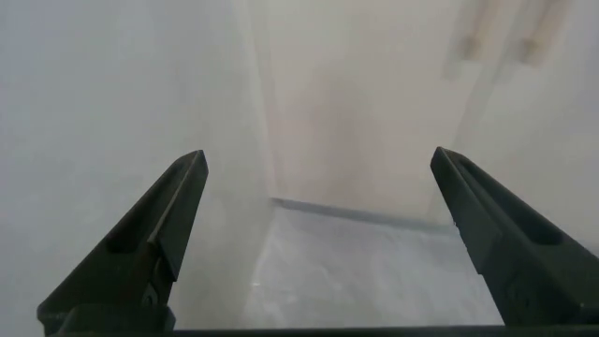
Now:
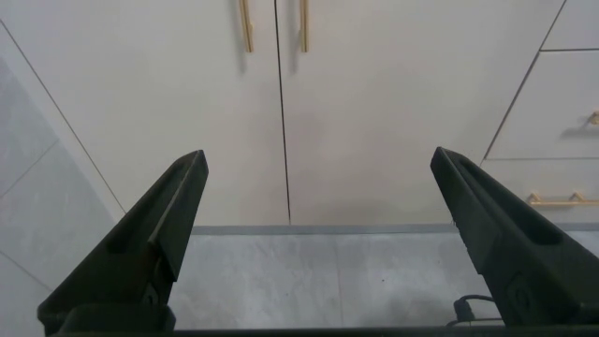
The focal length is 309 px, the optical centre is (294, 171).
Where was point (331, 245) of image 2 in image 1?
[459, 246]
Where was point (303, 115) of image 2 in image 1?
[489, 122]
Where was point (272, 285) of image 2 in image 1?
[403, 273]
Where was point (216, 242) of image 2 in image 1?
[348, 226]
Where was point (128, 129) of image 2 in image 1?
[320, 118]
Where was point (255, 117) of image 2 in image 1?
[440, 119]
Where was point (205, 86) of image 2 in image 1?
[407, 88]
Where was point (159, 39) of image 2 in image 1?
[384, 44]
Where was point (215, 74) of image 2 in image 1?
[421, 78]
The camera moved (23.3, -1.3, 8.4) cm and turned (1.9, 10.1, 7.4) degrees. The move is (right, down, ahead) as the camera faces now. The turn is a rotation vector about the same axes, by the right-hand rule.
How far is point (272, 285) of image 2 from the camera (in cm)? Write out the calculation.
Match in image 1: (403, 273)
Lens distortion: small
Corrected for the turn = (403, 273) rotated by (-1.9, -10.1, -7.4) degrees = (358, 268)
Parallax in x = 358 - 272 = 86 px
Pixels from centre = 358 - 294 = 64 px
Depth = (focal length * move right - pixels from centre * move ahead) / parallax = (309 * 23.3 - 64 * 8.4) / 86 = (7199.7 - 537.6) / 86 = 6662.1 / 86 = 77.5 cm
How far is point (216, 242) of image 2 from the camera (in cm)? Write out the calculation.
Match in image 1: (348, 226)
Lens distortion: small
Corrected for the turn = (348, 226) rotated by (-1.9, -10.1, -7.4) degrees = (300, 232)
Parallax in x = 300 - 216 = 84 px
Pixels from centre = 300 - 294 = 6 px
Depth = (focal length * move right - pixels from centre * move ahead) / parallax = (309 * 23.3 - 6 * 8.4) / 84 = (7199.7 - 50.4) / 84 = 7149.3 / 84 = 85.1 cm
